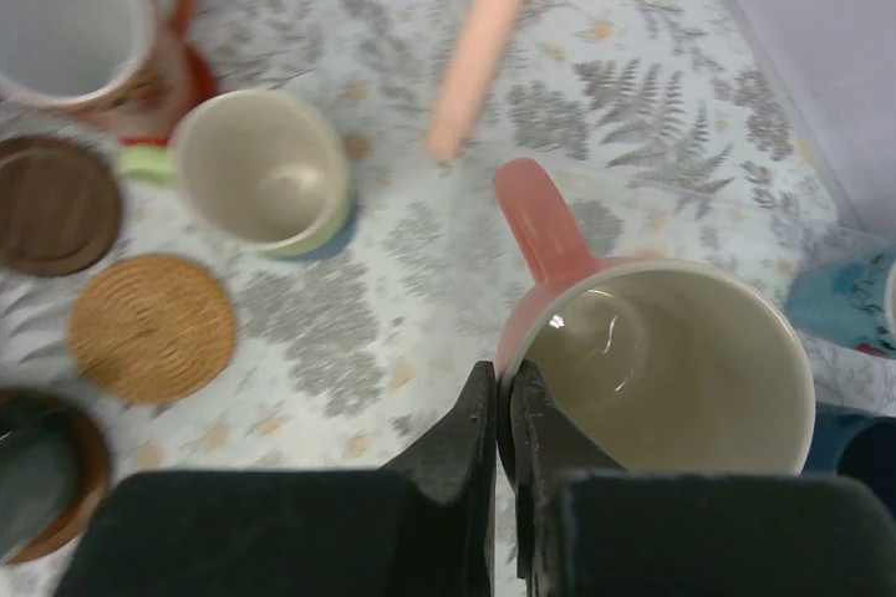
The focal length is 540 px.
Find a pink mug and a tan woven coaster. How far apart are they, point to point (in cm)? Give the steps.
Pink mug: pixel (665, 348), depth: about 18.2 cm
Tan woven coaster: pixel (151, 322), depth: about 34.9 cm
Offset across the image: about 28.8 cm
Depth offset = 34.9 - 18.2 = 16.7 cm
Distance = sqrt(offset across the image^2 + depth offset^2) = sqrt(28.8^2 + 16.7^2) = 33.3 cm
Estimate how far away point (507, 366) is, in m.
0.126
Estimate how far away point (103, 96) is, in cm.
25.5
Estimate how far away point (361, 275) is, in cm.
38.1
